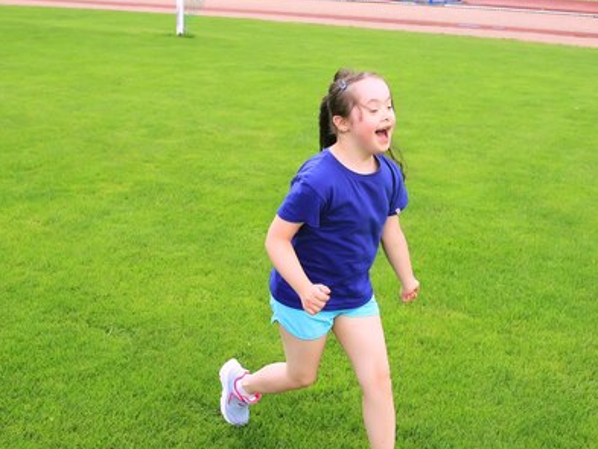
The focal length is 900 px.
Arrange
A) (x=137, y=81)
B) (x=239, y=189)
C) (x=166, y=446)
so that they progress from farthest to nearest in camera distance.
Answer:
(x=137, y=81)
(x=239, y=189)
(x=166, y=446)

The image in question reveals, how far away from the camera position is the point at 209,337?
4.59 m

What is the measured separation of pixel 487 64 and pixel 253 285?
11560 millimetres

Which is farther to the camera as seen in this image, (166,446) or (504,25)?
(504,25)

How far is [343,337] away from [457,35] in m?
19.5

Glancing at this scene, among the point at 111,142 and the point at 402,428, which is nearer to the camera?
the point at 402,428

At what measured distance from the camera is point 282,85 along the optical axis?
12.5m

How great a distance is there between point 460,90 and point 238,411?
959 centimetres

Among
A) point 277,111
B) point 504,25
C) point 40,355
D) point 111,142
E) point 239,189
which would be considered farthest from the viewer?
point 504,25

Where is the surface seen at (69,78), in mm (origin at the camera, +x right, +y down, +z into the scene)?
(-3202, -2041, 12726)

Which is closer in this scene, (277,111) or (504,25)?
(277,111)

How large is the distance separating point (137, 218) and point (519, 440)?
357 centimetres

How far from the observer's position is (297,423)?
383cm

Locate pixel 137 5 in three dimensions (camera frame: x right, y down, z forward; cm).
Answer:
(-520, -708, 2929)

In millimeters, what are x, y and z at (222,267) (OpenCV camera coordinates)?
(-465, 261, 5552)

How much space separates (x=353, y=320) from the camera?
3.23m

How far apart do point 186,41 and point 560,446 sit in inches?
608

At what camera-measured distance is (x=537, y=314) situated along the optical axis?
4.94 meters

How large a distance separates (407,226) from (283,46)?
11.8 meters

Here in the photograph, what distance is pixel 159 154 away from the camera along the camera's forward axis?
8.33 metres

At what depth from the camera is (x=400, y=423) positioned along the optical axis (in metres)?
3.83

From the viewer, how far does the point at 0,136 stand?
8.91m

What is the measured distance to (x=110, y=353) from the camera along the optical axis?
438cm
